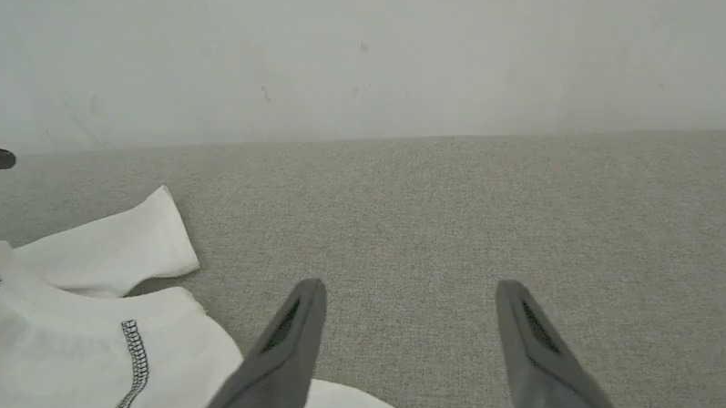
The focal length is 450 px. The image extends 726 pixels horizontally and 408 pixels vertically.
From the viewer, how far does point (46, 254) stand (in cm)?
31.6

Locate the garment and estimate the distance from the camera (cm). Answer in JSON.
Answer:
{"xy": [14, 400], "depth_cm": 22.3}

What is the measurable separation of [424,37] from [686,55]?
0.27 meters

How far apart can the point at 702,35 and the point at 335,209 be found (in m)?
0.41

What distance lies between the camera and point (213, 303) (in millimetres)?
257

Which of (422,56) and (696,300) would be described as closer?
(696,300)

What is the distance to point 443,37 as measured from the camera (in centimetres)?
47.6

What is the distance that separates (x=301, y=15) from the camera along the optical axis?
489 mm

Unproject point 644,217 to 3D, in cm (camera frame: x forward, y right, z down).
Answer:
(27.8, 18.5, 0.8)

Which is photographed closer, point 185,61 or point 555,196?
point 555,196

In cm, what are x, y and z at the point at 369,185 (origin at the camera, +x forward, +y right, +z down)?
(34.3, 0.5, -1.3)

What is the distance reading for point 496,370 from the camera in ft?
0.65

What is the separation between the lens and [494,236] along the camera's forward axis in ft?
0.90

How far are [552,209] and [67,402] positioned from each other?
0.959 ft

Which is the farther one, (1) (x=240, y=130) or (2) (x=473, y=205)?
(1) (x=240, y=130)

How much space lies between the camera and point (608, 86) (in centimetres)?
47.6

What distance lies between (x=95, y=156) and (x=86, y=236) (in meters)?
0.16

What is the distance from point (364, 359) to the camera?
214 millimetres
